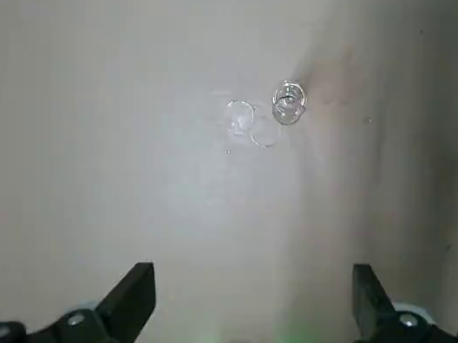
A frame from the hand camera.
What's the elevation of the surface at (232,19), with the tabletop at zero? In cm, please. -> 0.0 centimetres.
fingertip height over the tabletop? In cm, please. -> 44.8 centimetres.
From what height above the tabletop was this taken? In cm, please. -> 58.8 centimetres.
